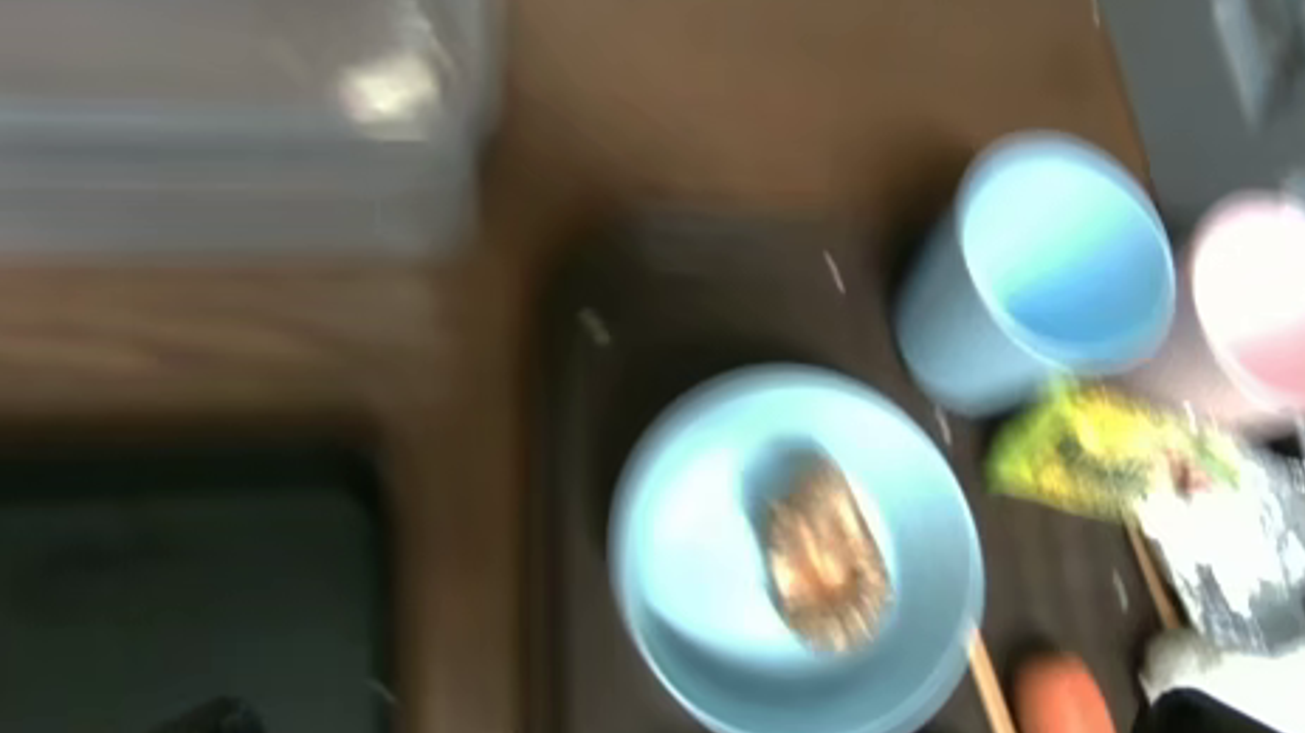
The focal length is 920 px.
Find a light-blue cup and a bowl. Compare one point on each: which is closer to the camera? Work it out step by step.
Light-blue cup: at (1041, 286), depth ≈ 34.5 cm
Bowl: at (807, 706), depth ≈ 30.3 cm
Comparison: 30.3 < 34.5
Answer: bowl
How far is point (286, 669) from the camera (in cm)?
29.6
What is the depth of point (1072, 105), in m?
0.43
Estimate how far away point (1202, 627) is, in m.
0.34
